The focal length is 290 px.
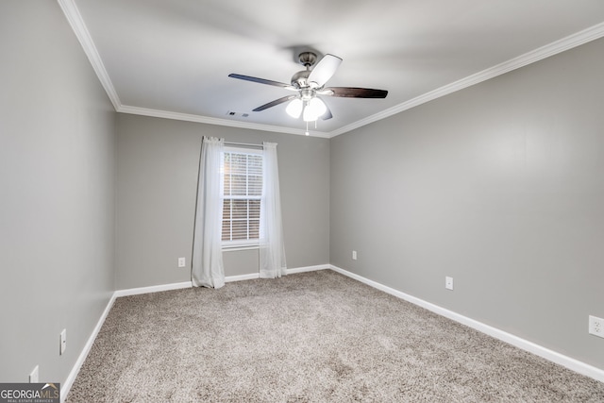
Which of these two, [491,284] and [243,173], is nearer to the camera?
[491,284]

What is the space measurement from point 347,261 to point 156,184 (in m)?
2.96

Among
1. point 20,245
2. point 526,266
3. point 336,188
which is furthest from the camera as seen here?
point 336,188

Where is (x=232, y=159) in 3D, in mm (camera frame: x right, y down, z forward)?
(-1028, -629, 4316)

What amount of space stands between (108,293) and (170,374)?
1.62 metres

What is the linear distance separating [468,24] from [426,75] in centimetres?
79

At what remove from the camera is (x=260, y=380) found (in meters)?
1.93

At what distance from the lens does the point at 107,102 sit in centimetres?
300

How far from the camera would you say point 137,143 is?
3.70m

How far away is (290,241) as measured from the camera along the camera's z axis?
4676mm

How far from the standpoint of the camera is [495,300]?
2.57 metres

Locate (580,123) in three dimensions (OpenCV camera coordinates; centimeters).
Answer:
(197, -55, 206)

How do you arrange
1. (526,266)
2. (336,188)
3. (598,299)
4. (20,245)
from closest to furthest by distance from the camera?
1. (20,245)
2. (598,299)
3. (526,266)
4. (336,188)

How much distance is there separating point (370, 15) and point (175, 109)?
9.02 ft

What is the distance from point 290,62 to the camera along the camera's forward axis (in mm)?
2441

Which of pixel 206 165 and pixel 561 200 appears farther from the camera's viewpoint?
pixel 206 165

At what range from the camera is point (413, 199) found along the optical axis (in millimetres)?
3389

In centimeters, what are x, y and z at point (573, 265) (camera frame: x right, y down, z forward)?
(196, 46, 211)

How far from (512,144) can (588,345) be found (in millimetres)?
1556

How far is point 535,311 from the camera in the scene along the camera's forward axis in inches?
90.9

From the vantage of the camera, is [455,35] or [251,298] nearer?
[455,35]

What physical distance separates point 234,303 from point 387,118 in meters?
2.97

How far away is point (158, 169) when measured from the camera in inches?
150
